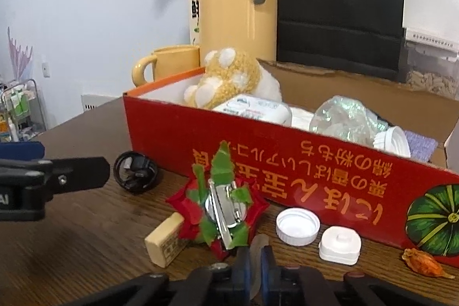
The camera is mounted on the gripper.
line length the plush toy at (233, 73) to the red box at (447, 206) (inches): 9
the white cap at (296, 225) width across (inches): 1
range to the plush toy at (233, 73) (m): 0.29
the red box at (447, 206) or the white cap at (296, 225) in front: red box
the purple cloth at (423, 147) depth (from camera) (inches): 9
